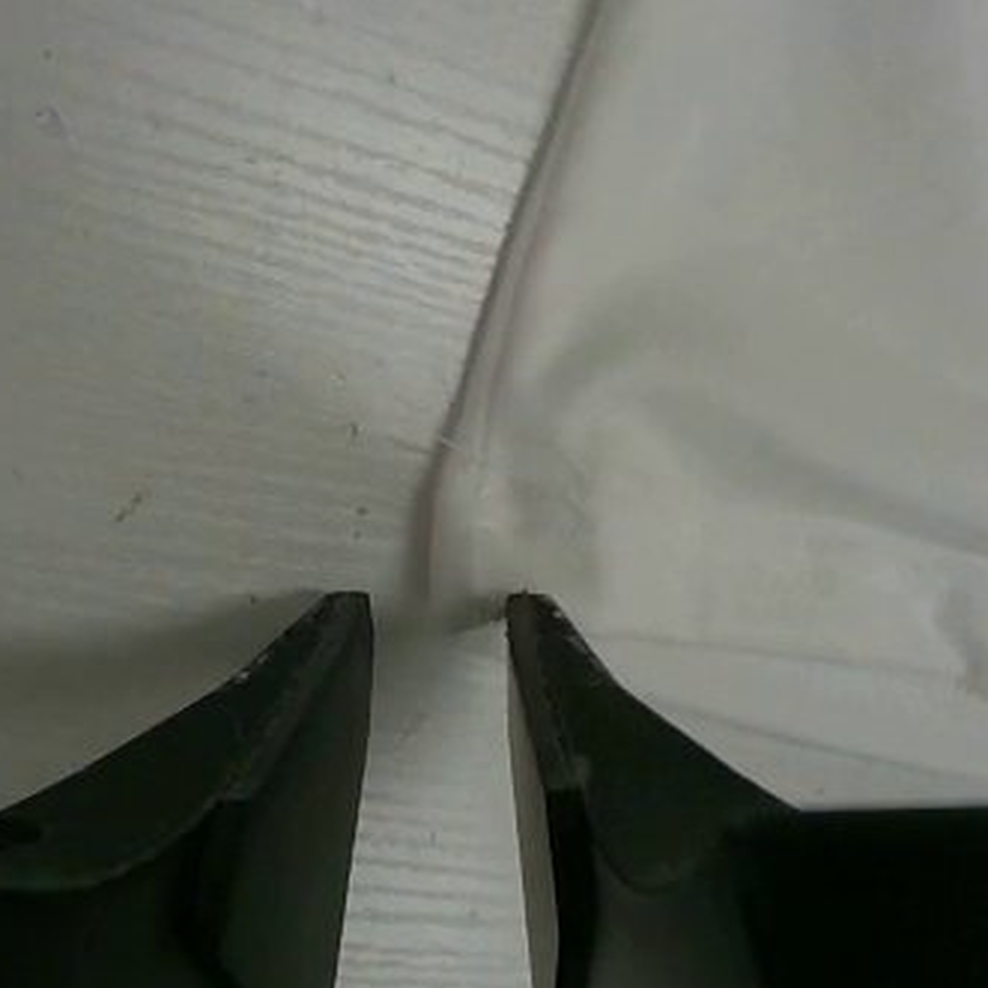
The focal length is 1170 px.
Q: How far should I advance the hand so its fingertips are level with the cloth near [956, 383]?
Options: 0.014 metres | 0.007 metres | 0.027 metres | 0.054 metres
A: 0.054 metres
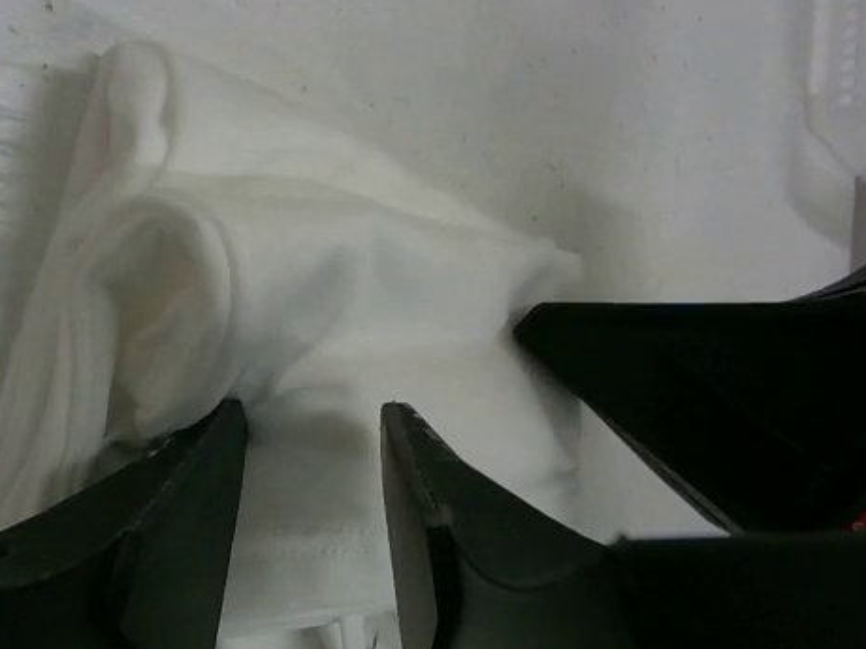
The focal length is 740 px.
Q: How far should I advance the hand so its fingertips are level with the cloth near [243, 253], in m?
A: 0.008 metres
